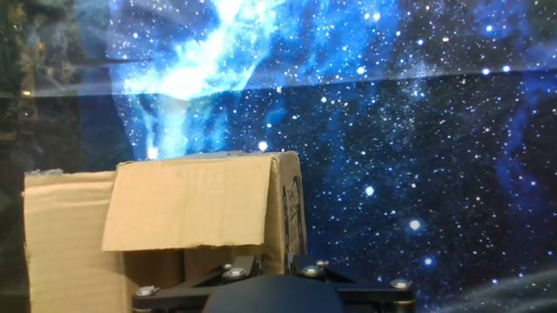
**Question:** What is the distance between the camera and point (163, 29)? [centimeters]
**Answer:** 39.8 cm

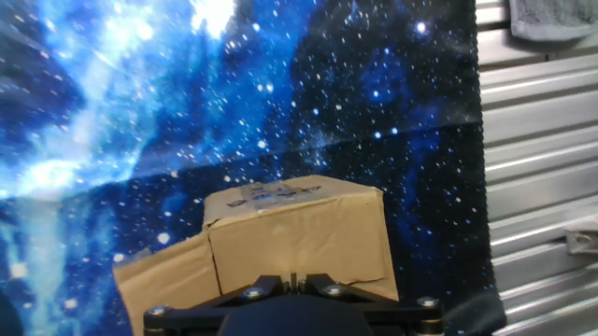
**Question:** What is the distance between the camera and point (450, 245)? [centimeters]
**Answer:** 43.7 cm

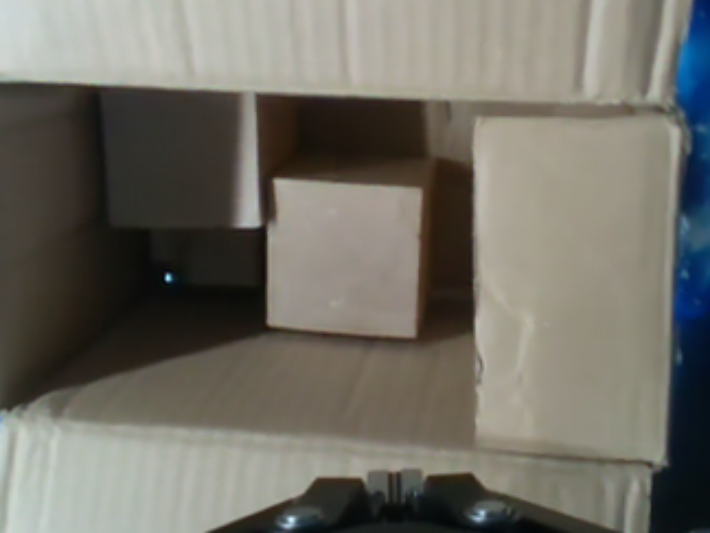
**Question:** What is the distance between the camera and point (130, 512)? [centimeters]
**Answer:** 31.4 cm

